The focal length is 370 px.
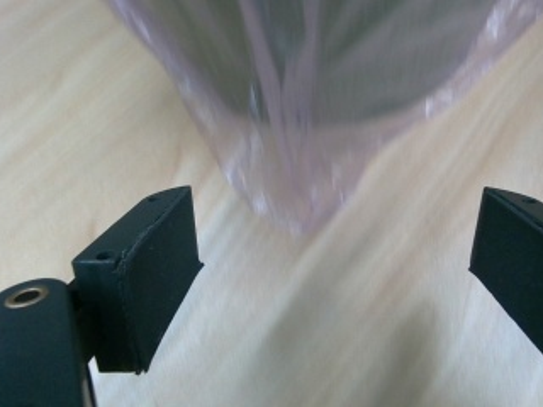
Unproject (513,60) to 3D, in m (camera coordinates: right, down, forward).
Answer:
(0.118, -0.070, 0.169)

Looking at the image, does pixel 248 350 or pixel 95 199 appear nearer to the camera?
pixel 248 350

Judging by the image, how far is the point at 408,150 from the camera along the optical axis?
0.505 feet

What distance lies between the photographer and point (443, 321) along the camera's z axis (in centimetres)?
11.9

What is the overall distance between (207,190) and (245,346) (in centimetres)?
6.7

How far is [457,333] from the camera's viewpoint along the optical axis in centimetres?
11.6

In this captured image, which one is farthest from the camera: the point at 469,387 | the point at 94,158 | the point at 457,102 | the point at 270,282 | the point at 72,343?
the point at 94,158

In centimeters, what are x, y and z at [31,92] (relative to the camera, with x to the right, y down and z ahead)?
(-13.3, -6.2, 21.7)

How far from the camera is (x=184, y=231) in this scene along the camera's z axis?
9.1 centimetres

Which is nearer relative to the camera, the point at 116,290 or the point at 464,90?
the point at 116,290

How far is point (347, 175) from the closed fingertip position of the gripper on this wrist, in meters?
0.047

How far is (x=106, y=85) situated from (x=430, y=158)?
174 mm

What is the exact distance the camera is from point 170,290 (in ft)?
0.280

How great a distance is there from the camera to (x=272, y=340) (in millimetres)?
127

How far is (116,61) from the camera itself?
0.218 metres

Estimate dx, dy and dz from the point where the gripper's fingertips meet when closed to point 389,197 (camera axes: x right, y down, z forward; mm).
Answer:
(27, -10, 32)

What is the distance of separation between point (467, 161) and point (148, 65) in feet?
0.572

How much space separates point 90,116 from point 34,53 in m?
0.077

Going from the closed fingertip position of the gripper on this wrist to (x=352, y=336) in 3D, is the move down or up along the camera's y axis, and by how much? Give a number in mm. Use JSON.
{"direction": "down", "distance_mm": 37}

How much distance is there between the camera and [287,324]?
0.128m

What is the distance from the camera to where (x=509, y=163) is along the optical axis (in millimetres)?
142

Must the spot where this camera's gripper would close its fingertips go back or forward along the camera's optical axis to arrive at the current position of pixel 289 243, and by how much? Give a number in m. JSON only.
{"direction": "forward", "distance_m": 0.031}

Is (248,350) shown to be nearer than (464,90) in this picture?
Yes

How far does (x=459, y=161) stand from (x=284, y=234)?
0.079 metres

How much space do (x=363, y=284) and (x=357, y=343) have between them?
0.067 feet

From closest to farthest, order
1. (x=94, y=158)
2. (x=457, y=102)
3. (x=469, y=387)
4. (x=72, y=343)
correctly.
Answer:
(x=72, y=343) < (x=469, y=387) < (x=457, y=102) < (x=94, y=158)

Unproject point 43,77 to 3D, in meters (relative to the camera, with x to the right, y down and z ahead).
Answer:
(-0.130, -0.073, 0.223)
